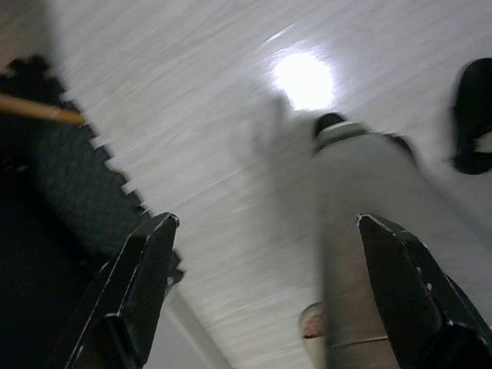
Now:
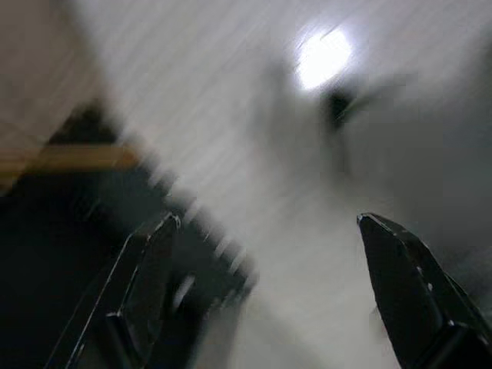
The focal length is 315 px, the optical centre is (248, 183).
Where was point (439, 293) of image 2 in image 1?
on the gripper
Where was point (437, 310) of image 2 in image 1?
on the gripper
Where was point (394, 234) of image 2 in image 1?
on the gripper
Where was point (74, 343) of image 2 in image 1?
on the gripper
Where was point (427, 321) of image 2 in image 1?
on the gripper
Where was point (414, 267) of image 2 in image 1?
on the gripper
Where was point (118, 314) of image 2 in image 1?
on the gripper
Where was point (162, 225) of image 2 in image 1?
on the gripper
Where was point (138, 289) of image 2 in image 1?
on the gripper
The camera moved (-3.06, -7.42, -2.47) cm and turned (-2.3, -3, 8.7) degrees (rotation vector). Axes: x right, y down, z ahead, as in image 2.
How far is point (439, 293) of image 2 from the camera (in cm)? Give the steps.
In image 1: it moves with the camera, so can't triangulate
Estimated depth ≈ 7.2 cm
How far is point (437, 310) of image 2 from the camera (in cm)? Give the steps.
In image 1: it moves with the camera, so can't triangulate
Estimated depth ≈ 7.1 cm
